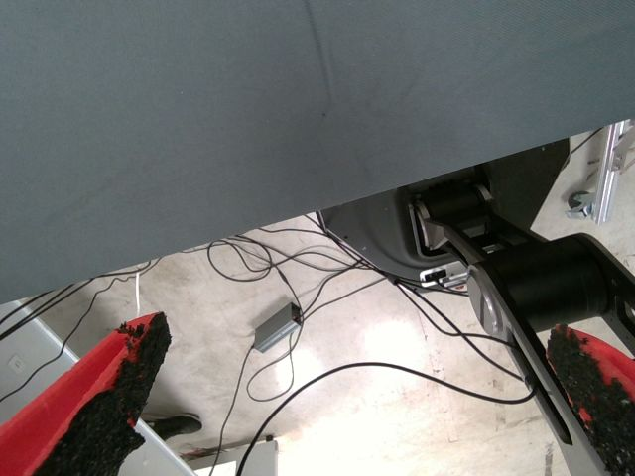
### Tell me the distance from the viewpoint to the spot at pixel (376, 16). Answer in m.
roughly 0.221 metres

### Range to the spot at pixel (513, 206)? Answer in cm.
roughly 100.5 centimetres

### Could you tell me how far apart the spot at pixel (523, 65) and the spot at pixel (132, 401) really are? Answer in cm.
roughly 27.6 centimetres

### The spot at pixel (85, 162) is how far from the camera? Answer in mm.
roughly 250 millimetres

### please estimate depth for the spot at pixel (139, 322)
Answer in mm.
roughly 87 millimetres

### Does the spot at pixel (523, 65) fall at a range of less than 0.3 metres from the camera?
yes

